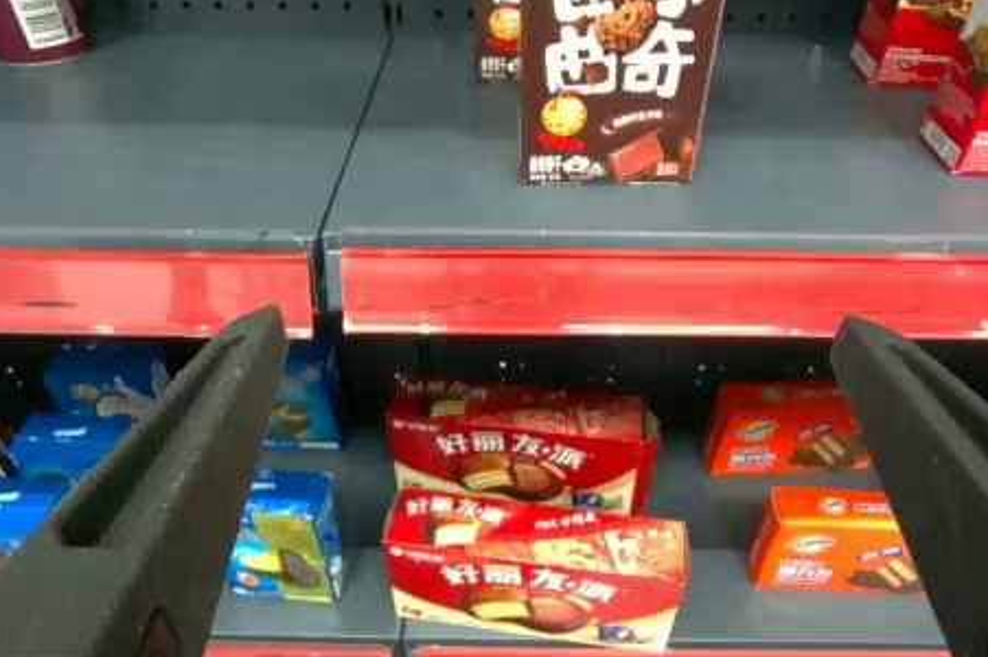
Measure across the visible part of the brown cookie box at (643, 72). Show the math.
Physical span: about 9.6 cm
Endpoints: (522, 72), (710, 72)
Apparent span = 710 - 522 = 188 px
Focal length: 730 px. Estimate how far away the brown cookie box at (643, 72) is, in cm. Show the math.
Distance from the camera = focal length * physical span / apparent span = 730 * 9.6 / 188 = 37.3 cm
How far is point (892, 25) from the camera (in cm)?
47.7
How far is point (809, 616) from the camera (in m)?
0.641
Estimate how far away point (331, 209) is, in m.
0.376
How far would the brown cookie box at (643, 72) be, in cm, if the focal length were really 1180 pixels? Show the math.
Distance from the camera = focal length * physical span / apparent span = 1180 * 9.6 / 188 = 60.3 cm
